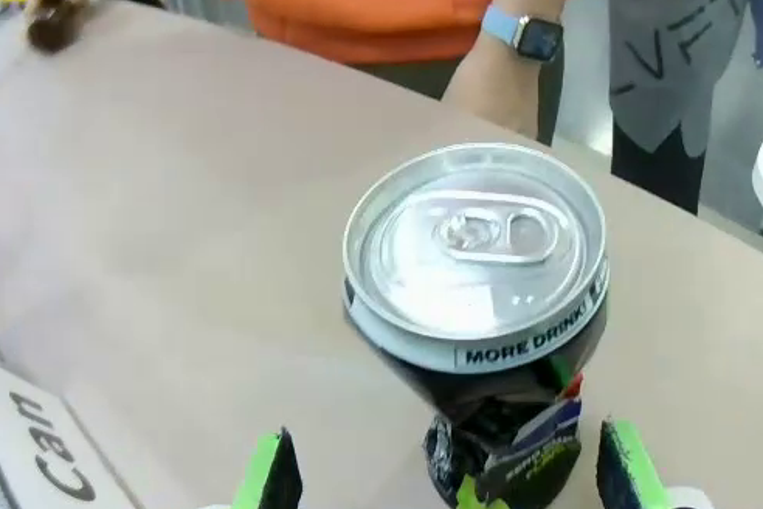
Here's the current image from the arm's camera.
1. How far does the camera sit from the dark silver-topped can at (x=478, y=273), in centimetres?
10.8 cm.
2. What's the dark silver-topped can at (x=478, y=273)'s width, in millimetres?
Roughly 49 mm.
